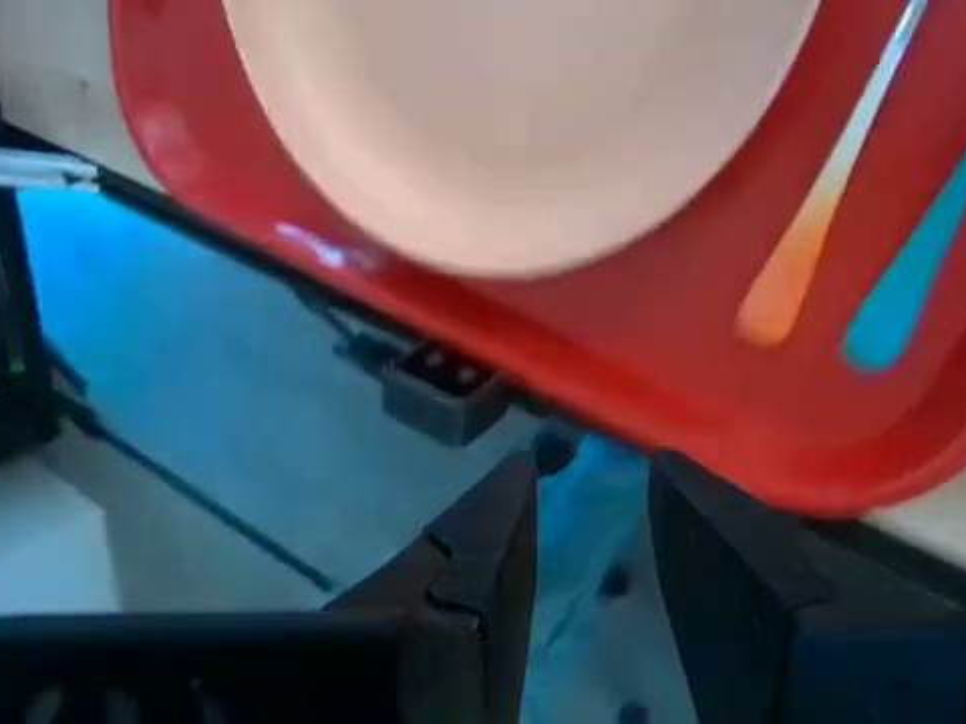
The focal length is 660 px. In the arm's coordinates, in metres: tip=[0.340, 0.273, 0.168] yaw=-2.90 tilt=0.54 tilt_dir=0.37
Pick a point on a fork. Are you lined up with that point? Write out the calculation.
Fork: pixel (797, 272)
Spot straight below the gripper: (802, 254)
Offset right in the image: about 0.000 m
Offset up in the image: about -0.007 m
Image right, in the arm's axes = (cos(yaw), sin(yaw)) = (cos(-2.90), sin(-2.90)) = (-0.971, -0.239)
Image up, in the arm's axes = (-sin(yaw), cos(yaw)) = (0.239, -0.971)
Move = offset right * image right + offset up * image up = 0.000 * (-0.971, -0.239) + (-0.007) * (0.239, -0.971) = (-0.002, 0.007) m
Target = tip + move = (0.340, 0.273) + (-0.002, 0.007) = (0.338, 0.280) m
Distance to move = sqrt((-0.002)^2 + 0.007^2) = 0.007 m
Lined up (within 0.02 m)? 0.007 < 0.02, so yes
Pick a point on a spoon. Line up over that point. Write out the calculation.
Spoon: pixel (940, 222)
Spot straight below the gripper: (802, 254)
Offset right in the image: about 0.042 m
Offset up in the image: about 0.016 m
Image right, in the arm's axes = (cos(yaw), sin(yaw)) = (cos(-2.90), sin(-2.90)) = (-0.971, -0.239)
Image up, in the arm's axes = (-sin(yaw), cos(yaw)) = (0.239, -0.971)
Move = offset right * image right + offset up * image up = 0.042 * (-0.971, -0.239) + 0.016 * (0.239, -0.971) = (-0.037, -0.026) m
Target = tip + move = (0.340, 0.273) + (-0.037, -0.026) = (0.303, 0.247) m
Distance to move = sqrt((-0.037)^2 + (-0.026)^2) = 0.045 m
Already lined up (within 0.02 m)? 0.045 >= 0.02, so no
